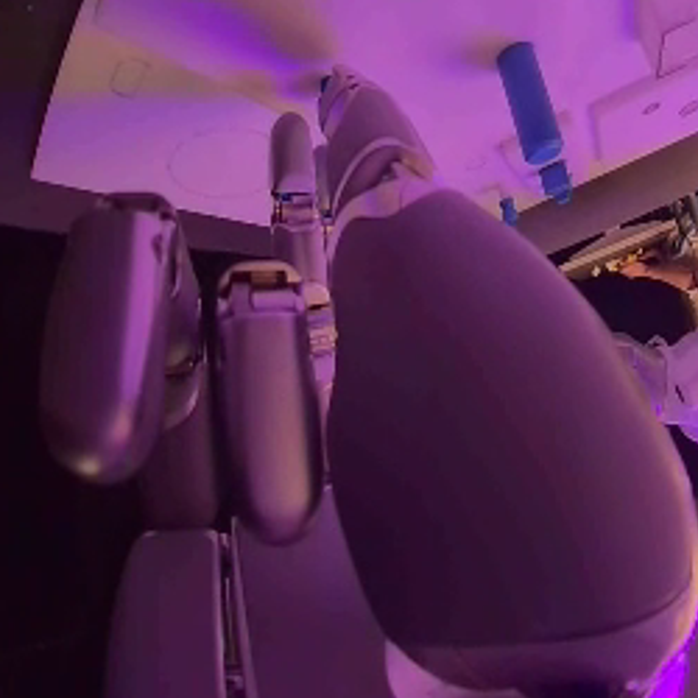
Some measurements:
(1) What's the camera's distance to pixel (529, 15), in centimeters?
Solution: 10.8
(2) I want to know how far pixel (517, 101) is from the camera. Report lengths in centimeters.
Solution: 11.3
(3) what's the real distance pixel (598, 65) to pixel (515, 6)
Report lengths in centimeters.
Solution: 7.9
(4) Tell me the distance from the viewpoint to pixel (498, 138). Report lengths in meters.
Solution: 0.203
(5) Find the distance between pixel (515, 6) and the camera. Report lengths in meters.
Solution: 0.104
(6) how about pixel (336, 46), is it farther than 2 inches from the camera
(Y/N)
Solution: Y
